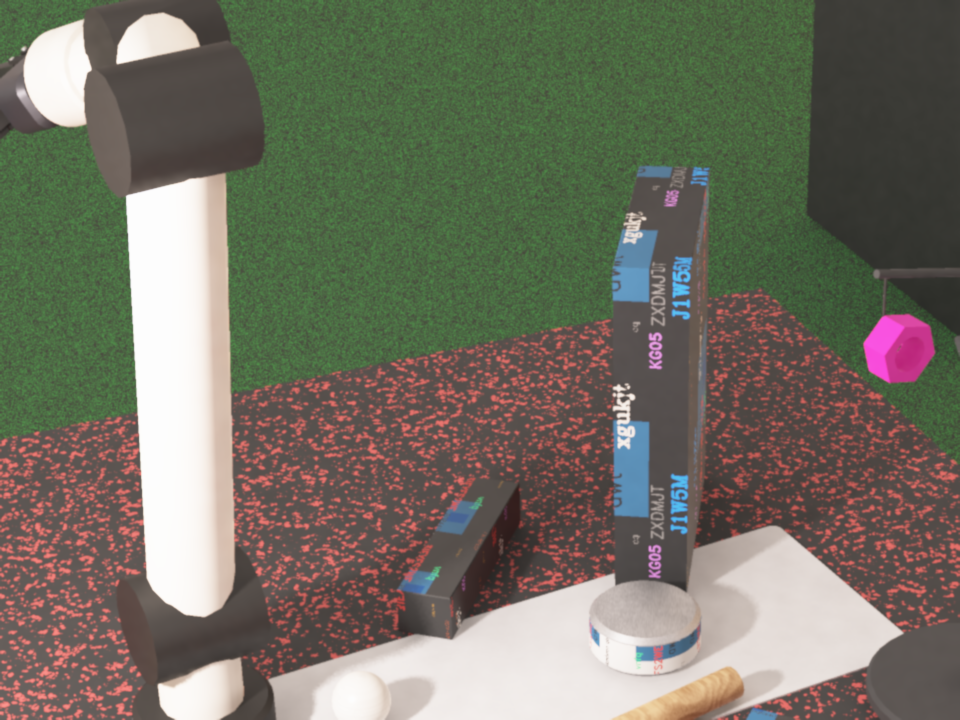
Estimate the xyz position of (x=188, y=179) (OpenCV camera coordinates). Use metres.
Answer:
(-0.174, -0.108, 1.334)

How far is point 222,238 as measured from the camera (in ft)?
4.534

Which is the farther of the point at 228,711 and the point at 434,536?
the point at 434,536

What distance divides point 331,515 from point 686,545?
0.327m

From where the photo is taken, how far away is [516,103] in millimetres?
4372

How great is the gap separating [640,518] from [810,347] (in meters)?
0.463

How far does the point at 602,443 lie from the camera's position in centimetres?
199.2

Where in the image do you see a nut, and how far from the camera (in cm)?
(908, 353), 144.9 cm

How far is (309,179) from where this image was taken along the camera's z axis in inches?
160.37

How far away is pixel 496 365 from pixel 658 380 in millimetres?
464

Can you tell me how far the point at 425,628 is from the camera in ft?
5.681

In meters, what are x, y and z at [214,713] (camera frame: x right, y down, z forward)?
(-0.189, 0.251, 1.589)

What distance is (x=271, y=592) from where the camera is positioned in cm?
179.9

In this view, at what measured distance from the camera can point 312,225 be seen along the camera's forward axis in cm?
389.3

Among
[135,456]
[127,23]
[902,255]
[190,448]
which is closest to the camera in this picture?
[190,448]

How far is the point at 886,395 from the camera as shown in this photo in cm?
328.7

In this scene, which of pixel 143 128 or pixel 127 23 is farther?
pixel 127 23

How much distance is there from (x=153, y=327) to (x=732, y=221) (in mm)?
2539
